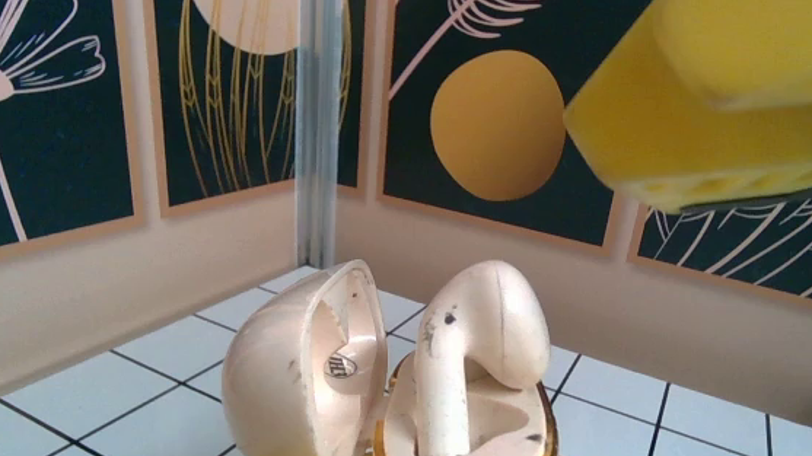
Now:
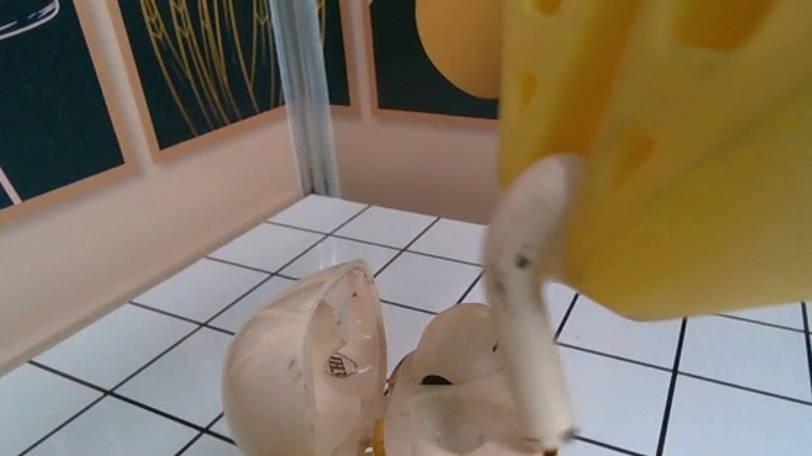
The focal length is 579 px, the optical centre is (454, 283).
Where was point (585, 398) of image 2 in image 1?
out of view
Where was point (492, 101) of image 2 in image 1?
[492, 202]
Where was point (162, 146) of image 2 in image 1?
[172, 203]
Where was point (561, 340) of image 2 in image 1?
hidden
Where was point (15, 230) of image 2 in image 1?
[15, 267]
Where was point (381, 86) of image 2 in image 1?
[388, 174]
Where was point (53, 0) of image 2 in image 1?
[100, 62]
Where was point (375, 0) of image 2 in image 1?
[395, 98]
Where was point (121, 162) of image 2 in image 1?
[130, 213]
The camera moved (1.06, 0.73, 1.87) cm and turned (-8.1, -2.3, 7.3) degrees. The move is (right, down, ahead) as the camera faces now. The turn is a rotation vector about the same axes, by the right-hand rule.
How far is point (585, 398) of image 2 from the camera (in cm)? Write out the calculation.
In image 1: out of view, so can't triangulate
Estimated depth ≈ 43.5 cm
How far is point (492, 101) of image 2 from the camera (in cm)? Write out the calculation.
In image 1: (492, 202)
Lens distortion: small
Corrected for the turn = (492, 202) rotated by (8.1, 2.3, -7.3) degrees = (501, 110)
Parallax in x = 501 - 492 = 9 px, too small to triangulate
Estimated depth ≈ 69.6 cm
